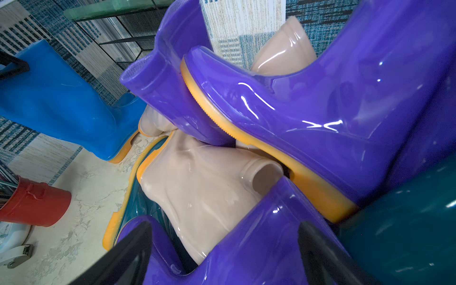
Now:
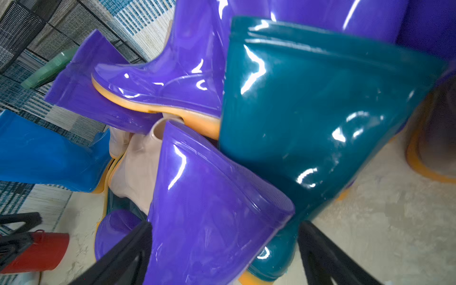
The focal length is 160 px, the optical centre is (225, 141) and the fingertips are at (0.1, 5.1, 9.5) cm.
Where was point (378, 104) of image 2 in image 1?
out of view
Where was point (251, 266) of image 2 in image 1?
out of view
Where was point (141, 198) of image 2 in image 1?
[181, 223]
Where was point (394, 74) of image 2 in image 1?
out of view
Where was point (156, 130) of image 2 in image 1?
[255, 176]
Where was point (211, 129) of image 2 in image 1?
[329, 207]
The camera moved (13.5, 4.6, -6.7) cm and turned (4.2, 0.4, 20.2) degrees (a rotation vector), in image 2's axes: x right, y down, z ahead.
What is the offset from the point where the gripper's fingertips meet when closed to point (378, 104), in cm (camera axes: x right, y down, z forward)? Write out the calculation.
Match in image 1: out of view, so can't triangulate
Depth ≈ 12.0 cm
Right of the camera ≈ 11.5 cm
Down from the camera ≈ -2.6 cm
Offset = (right, down, depth) - fingertips = (11.5, -2.6, 12.0) - (0.1, 5.1, 9.5) = (11.4, -7.7, 2.5) cm
Between the fingers? no
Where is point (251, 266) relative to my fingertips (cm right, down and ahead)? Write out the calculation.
Match in image 1: out of view, so can't triangulate
Depth ≈ 19.7 cm
Right of the camera ≈ 3.3 cm
Down from the camera ≈ 14.4 cm
Offset = (right, down, depth) - fingertips = (3.3, 14.4, 19.7) - (0.1, 5.1, 9.5) = (3.2, 9.3, 10.2) cm
Between the fingers? no
